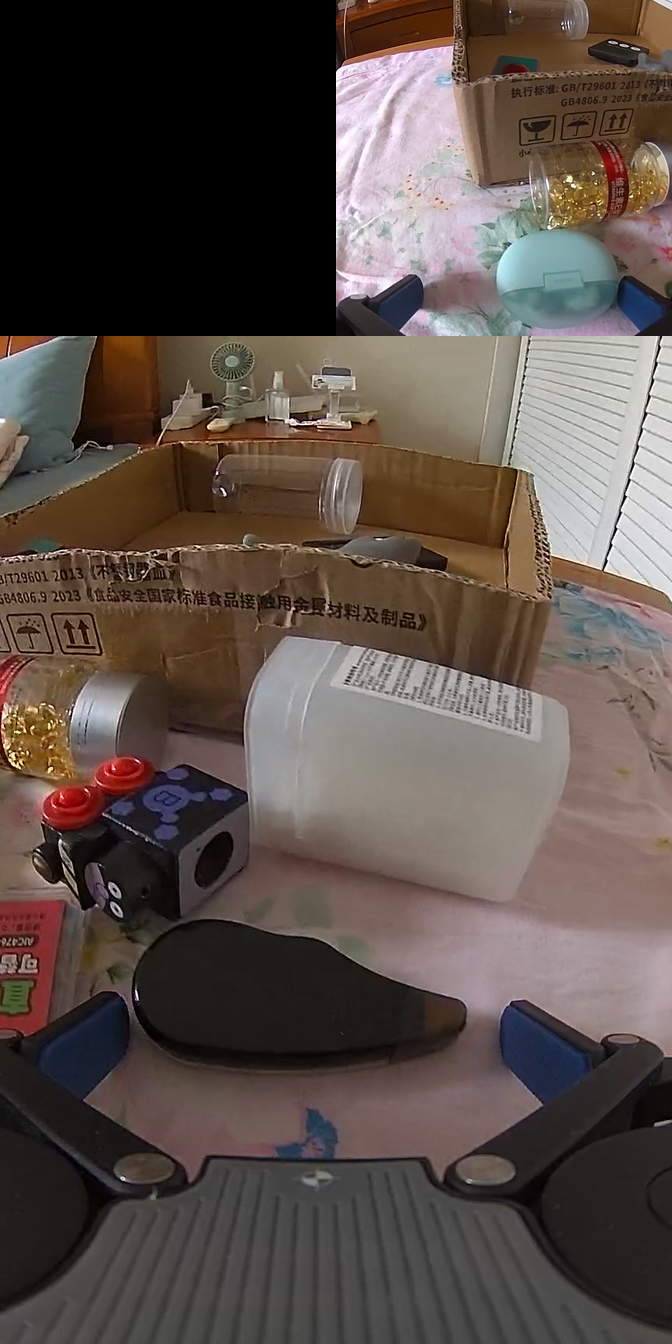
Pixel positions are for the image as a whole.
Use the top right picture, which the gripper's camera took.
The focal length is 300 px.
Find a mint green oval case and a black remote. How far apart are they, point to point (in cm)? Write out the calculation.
Mint green oval case: pixel (556, 279), depth ≈ 12.8 cm
Black remote: pixel (618, 50), depth ≈ 27.4 cm
Gap in the image plane ≈ 21.7 cm
Depth gap = 27.4 − 12.8 = 14.6 cm
Straight-line distance = √(gap in the image plane² + depth gap²) = √(21.7² + 14.6²) = 26.2 cm
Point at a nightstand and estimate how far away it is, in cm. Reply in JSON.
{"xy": [399, 14], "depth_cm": 79.3}
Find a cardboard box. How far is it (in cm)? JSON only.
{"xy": [588, 114], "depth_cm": 15.5}
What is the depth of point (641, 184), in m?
0.150
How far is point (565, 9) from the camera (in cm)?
28.6
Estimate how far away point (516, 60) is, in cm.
17.0
